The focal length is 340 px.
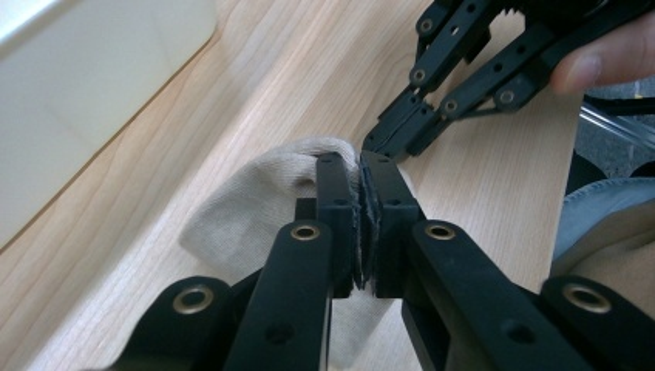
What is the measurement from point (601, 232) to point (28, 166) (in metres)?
0.337

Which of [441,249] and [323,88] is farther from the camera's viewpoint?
[323,88]

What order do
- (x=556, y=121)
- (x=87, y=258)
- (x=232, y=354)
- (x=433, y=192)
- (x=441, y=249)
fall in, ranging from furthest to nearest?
1. (x=556, y=121)
2. (x=433, y=192)
3. (x=87, y=258)
4. (x=441, y=249)
5. (x=232, y=354)

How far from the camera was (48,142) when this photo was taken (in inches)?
5.20

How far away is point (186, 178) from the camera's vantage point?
0.551 feet

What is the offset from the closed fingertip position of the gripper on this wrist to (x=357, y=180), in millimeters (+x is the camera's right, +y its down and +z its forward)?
(6, 3, 8)

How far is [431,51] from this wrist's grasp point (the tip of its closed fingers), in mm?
83

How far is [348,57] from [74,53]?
0.142 meters

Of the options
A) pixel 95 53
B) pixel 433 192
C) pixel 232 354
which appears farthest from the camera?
pixel 433 192

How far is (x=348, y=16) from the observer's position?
0.224 m

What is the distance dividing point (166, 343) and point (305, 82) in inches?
6.77

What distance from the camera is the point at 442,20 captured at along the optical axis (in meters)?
0.150

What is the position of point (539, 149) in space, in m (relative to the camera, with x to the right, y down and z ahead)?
(0.132, -0.023, 0.207)

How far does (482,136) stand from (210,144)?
159 millimetres

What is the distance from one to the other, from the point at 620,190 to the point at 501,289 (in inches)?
11.24

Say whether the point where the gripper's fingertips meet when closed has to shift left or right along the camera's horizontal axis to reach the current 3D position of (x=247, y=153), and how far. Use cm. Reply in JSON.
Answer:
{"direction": "left", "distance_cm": 4.7}

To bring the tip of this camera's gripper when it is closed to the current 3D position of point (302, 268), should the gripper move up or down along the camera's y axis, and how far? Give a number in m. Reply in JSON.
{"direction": "down", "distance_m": 0.021}

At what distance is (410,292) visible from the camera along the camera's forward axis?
82mm

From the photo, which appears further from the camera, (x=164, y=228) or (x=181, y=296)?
(x=164, y=228)

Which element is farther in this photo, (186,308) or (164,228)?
(164,228)

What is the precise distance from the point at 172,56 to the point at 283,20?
0.253 feet

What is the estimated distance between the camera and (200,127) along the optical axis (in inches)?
7.05

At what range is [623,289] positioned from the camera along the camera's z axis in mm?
186

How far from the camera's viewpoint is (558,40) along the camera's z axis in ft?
0.423

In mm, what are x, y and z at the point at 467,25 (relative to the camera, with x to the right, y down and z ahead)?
(60, -69, 144)

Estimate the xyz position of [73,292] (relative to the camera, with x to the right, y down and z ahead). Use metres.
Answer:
(-0.109, 0.046, 0.143)

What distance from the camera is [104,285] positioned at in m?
0.145
